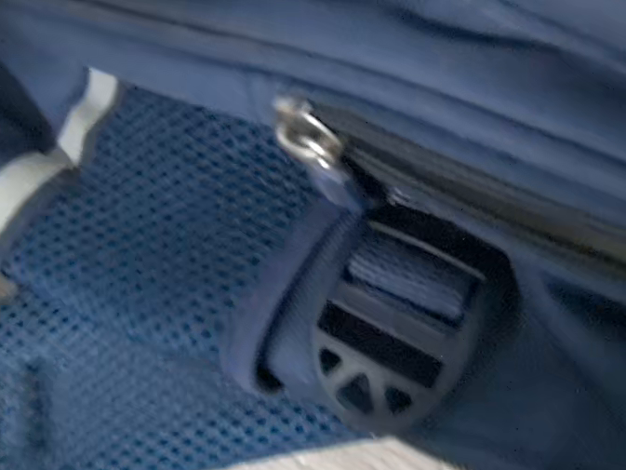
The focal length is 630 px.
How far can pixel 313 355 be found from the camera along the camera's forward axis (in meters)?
0.126

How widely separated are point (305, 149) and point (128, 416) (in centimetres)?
9.5

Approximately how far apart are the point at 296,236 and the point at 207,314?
2.6cm

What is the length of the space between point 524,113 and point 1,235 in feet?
0.411

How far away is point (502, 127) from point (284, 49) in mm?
40

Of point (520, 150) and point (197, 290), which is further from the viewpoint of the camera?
point (197, 290)

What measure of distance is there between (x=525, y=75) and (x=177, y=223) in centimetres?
8.6

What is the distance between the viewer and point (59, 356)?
182 millimetres

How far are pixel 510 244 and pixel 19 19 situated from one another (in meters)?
0.119

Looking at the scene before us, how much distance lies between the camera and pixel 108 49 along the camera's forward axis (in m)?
0.135

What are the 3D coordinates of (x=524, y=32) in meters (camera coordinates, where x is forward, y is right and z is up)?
(0.091, 0.032, 0.029)

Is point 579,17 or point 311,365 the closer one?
point 579,17

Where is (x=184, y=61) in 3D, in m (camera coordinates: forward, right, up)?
(0.125, -0.025, 0.032)

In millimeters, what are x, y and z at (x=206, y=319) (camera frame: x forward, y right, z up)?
(142, -23, -17)

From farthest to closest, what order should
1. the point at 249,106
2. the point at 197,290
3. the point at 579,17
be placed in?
the point at 197,290 > the point at 249,106 > the point at 579,17

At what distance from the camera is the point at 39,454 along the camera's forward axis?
7.10 inches

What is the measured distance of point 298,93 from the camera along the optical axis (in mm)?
111

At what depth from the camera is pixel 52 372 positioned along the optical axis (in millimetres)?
183

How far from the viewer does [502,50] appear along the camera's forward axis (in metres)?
0.093

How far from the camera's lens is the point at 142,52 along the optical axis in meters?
0.130

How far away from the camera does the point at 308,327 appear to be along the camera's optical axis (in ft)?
0.418

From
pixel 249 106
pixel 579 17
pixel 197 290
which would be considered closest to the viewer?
pixel 579 17
